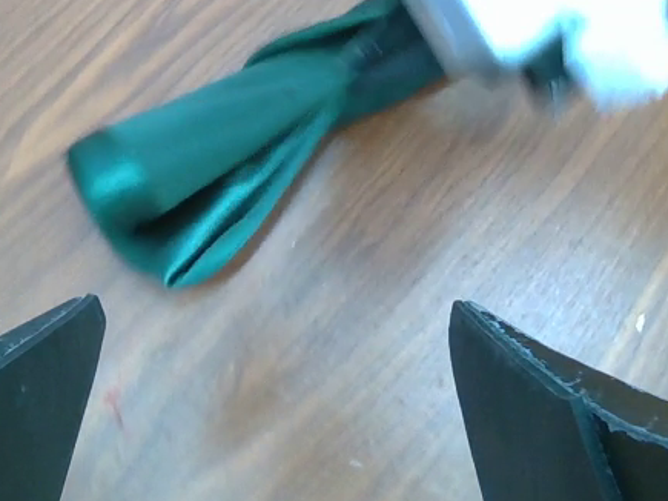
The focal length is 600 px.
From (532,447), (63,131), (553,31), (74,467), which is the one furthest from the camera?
(63,131)

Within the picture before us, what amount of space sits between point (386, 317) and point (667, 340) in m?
0.156

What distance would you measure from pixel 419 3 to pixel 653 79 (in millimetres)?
59

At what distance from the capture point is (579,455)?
0.083 meters

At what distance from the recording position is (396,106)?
348 millimetres

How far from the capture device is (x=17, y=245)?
313 mm

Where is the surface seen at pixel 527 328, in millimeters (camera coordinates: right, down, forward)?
(104, 42, 331)

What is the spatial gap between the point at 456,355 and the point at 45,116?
28.5cm

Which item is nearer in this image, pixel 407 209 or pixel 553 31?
pixel 553 31

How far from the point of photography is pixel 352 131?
1.125 ft

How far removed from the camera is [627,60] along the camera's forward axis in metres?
0.137

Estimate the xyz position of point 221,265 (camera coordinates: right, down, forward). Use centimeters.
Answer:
(-5.9, 0.8, 31.6)

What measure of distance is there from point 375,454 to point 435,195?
14.2 centimetres

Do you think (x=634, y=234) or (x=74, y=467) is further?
(x=634, y=234)

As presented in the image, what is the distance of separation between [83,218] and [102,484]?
5.37 inches

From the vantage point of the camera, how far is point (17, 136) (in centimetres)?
32.4

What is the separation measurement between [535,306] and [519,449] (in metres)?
0.242

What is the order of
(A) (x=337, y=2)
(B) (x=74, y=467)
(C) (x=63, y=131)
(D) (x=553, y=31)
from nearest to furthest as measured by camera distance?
(D) (x=553, y=31) → (B) (x=74, y=467) → (C) (x=63, y=131) → (A) (x=337, y=2)

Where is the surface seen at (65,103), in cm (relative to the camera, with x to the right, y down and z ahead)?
(-15.3, -8.4, 33.0)

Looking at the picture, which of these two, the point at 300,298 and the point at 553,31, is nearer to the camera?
the point at 553,31

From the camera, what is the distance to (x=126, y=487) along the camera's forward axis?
0.973 feet

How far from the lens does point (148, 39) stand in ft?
1.121

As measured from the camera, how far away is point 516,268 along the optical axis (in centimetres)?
33.7
